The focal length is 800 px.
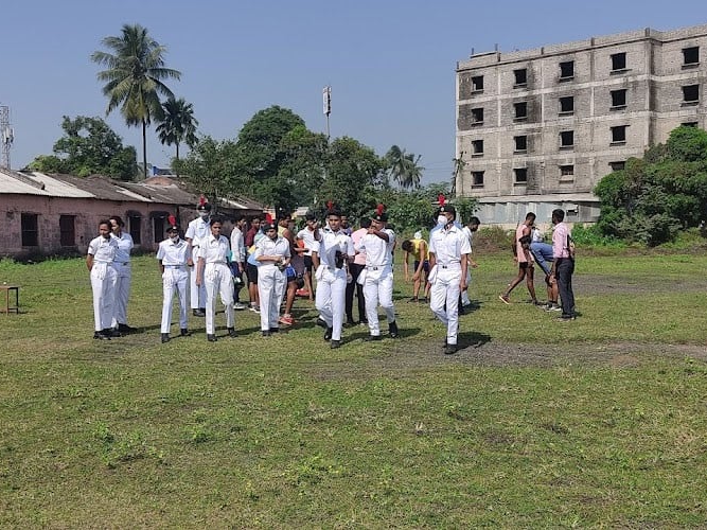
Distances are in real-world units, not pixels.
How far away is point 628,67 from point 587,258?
23571mm

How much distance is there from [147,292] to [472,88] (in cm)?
4453

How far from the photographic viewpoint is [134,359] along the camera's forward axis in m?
9.49

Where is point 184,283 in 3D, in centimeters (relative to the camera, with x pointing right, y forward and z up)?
(-244, 1147, -27)

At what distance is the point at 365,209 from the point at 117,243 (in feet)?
116

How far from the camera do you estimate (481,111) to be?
58366 mm

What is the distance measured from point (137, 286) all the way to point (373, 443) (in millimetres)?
15092

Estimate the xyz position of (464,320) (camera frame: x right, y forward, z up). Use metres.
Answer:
(1.78, 12.74, -0.89)

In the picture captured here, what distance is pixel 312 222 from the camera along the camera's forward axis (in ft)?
41.8

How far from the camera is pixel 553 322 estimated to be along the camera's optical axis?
40.0 feet

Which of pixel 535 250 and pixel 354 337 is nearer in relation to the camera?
pixel 354 337

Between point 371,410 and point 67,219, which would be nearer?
point 371,410

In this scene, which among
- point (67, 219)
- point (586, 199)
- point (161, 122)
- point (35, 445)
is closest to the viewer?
point (35, 445)

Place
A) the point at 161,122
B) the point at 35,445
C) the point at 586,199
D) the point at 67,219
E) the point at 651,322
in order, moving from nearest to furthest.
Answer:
the point at 35,445 < the point at 651,322 < the point at 67,219 < the point at 586,199 < the point at 161,122

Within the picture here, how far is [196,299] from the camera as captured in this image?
1357 cm

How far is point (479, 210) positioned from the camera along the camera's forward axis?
1898 inches

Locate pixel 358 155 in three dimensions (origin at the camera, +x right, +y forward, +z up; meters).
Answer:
(0.33, 49.76, 6.85)

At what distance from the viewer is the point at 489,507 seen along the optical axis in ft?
15.2

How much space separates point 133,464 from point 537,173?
5293 cm

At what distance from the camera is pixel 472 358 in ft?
30.5

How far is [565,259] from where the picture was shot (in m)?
12.7

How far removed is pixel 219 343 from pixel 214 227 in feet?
5.38

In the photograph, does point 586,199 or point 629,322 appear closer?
point 629,322
